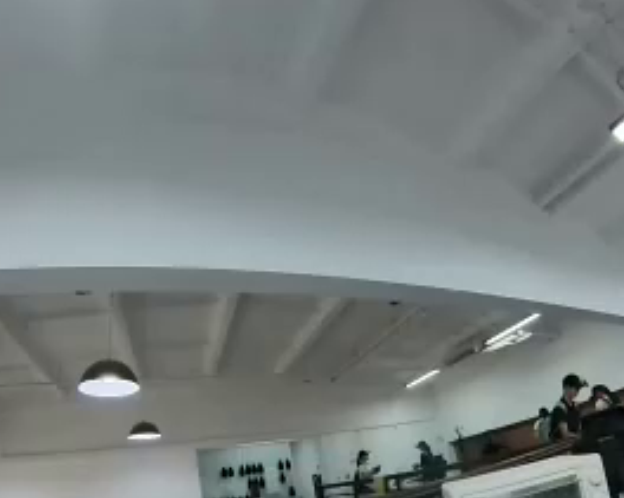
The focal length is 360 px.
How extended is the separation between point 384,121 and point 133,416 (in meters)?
5.619

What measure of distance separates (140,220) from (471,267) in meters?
2.109

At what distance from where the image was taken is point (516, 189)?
139.96 inches

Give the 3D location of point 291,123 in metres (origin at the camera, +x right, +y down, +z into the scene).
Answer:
(-0.148, -0.903, 2.665)

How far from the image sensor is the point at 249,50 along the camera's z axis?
8.380 ft

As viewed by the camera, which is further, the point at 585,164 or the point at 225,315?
the point at 225,315

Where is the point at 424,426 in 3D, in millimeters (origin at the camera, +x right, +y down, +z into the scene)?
(2132, 3267, 5922)

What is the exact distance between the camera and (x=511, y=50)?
2.522 meters

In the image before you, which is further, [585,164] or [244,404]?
[244,404]

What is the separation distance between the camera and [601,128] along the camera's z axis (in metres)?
2.938

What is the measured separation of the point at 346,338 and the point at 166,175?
468.4 centimetres

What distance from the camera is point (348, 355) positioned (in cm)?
641.1

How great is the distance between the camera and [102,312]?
14.129 feet

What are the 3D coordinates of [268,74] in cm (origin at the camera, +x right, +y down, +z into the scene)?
(-33.1, -131.3, 273.1)

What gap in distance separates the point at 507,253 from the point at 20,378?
6868 mm

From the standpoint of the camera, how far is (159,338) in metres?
5.162

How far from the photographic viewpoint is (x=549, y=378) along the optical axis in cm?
478.3

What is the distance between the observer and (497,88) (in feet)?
9.132

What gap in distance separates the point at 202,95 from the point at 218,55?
0.321m

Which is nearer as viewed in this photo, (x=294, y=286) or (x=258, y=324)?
(x=294, y=286)

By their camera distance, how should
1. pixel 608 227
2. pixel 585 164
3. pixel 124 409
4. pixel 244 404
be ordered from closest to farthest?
pixel 585 164, pixel 608 227, pixel 124 409, pixel 244 404

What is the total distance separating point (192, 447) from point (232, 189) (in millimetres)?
5034

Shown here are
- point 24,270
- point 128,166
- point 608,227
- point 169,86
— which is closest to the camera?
point 24,270
